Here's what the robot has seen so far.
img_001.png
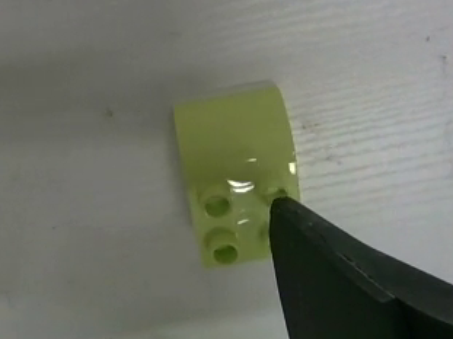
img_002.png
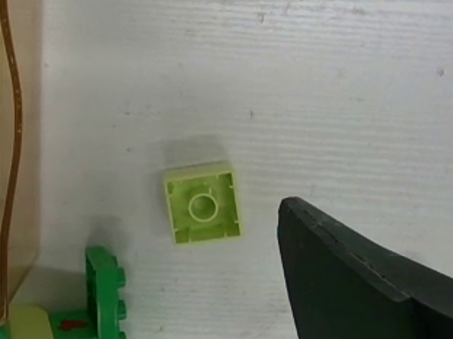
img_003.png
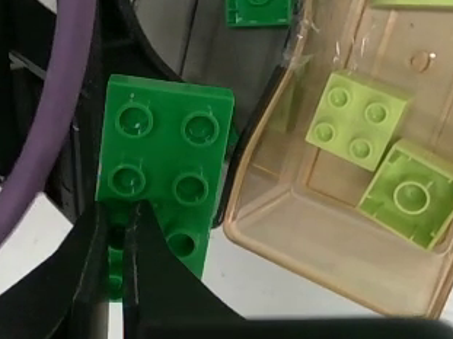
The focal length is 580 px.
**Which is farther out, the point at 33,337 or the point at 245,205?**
the point at 245,205

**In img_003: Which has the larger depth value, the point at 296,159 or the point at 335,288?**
the point at 296,159

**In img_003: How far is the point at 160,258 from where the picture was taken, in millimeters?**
102 mm

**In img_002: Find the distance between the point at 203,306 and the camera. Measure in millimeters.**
291 mm

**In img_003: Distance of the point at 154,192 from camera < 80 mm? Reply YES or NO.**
NO

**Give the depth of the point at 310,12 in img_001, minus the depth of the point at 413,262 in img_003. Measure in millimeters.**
-96 mm

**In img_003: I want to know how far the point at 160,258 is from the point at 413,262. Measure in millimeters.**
183 mm

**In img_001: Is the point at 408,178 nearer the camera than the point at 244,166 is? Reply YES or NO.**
NO

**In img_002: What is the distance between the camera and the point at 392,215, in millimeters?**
287 mm

